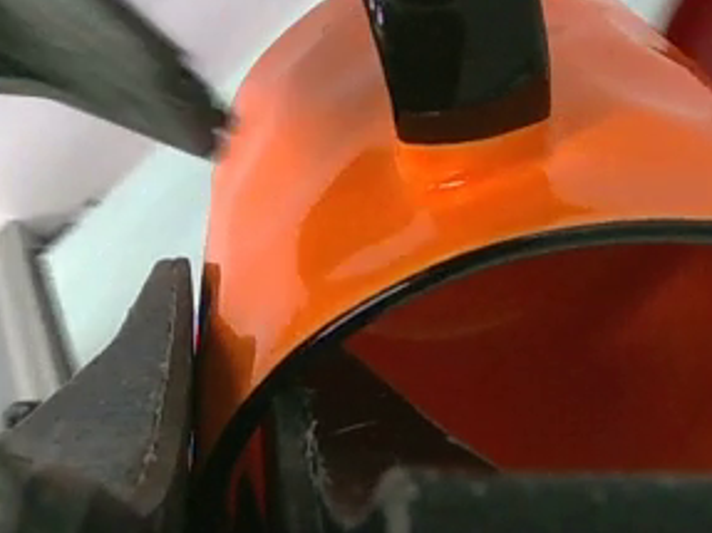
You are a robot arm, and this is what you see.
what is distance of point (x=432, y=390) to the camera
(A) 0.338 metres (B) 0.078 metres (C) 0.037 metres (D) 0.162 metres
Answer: (D)
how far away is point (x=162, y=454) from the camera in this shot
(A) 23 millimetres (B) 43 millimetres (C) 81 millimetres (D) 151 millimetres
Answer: (C)
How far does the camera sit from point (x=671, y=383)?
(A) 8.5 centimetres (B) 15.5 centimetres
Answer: (B)
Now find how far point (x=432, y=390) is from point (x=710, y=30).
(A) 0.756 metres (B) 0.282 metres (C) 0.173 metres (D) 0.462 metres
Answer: (D)
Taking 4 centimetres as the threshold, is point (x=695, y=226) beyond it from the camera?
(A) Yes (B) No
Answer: (A)
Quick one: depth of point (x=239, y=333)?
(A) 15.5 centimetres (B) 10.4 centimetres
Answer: (B)
